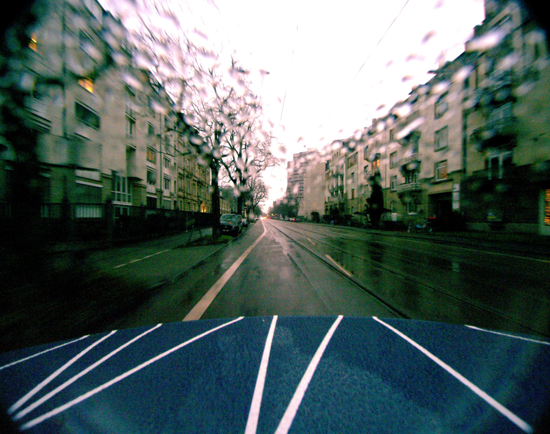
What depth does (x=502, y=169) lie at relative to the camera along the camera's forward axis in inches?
616

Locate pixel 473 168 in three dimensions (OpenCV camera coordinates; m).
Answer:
(17.87, -4.60, 17.45)

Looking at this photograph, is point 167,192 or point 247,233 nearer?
point 247,233

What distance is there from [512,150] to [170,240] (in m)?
25.8

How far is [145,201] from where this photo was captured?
21445 millimetres

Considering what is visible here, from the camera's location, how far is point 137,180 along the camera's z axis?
66.7 ft

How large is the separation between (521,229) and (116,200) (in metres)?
33.0

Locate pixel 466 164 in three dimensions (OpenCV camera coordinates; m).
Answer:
(17.84, -5.08, 18.11)

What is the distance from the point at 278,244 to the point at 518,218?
1821cm

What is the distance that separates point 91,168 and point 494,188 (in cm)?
2504

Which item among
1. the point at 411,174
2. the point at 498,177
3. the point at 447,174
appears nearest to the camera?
the point at 498,177

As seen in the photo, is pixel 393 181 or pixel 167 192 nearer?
pixel 167 192

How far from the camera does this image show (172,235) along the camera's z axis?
14.8 m

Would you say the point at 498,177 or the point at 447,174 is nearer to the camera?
the point at 498,177

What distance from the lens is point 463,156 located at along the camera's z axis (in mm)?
18218

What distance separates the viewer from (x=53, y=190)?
11.9 meters

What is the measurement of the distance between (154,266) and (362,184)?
37.5 m

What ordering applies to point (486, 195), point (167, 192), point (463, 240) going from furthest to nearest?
point (167, 192) > point (486, 195) > point (463, 240)

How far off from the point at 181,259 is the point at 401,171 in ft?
91.0

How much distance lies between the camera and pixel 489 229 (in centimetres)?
1618

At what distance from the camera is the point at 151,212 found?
40.9ft

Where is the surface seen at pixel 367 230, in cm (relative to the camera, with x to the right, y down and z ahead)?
(1052, 130, 2230)

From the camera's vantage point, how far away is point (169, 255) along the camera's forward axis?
27.4 ft
